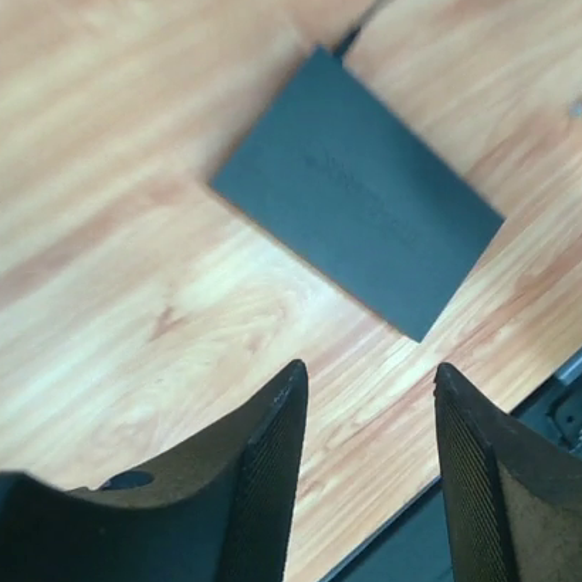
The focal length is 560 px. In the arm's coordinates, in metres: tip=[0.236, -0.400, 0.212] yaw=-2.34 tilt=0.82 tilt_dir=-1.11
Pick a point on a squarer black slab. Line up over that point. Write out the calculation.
Squarer black slab: pixel (331, 173)
Spot straight below the gripper: (260, 297)
Error right in the picture ≈ 0.037 m
Error up in the picture ≈ 0.073 m
Picture right, in the arm's axes = (cos(yaw), sin(yaw)) = (cos(-2.34), sin(-2.34)) = (-0.696, -0.718)
Picture up, in the arm's axes = (-sin(yaw), cos(yaw)) = (0.718, -0.696)
Move = error right · picture right + error up · picture up = 0.037 · (-0.696, -0.718) + 0.073 · (0.718, -0.696) = (0.027, -0.077) m
Goal = tip + move = (0.236, -0.400) + (0.027, -0.077) = (0.263, -0.477) m
Distance to move = √(0.027² + (-0.077)²) = 0.082 m
Lined up to begin with (within 0.02 m)? 0.082 ≥ 0.02, so no
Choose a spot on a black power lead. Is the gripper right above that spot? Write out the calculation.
Black power lead: pixel (344, 46)
Spot straight below the gripper: (260, 297)
Error right in the picture ≈ 0.047 m
Error up in the picture ≈ 0.148 m
Picture right, in the arm's axes = (cos(yaw), sin(yaw)) = (cos(-2.34), sin(-2.34)) = (-0.696, -0.718)
Picture up, in the arm's axes = (-sin(yaw), cos(yaw)) = (0.718, -0.696)
Move = error right · picture right + error up · picture up = 0.047 · (-0.696, -0.718) + 0.148 · (0.718, -0.696) = (0.074, -0.137) m
Goal = tip + move = (0.236, -0.400) + (0.074, -0.137) = (0.310, -0.537) m
Distance to move = √(0.074² + (-0.137)²) = 0.156 m
Lined up (within 0.02 m)? 0.156 ≥ 0.02, so no
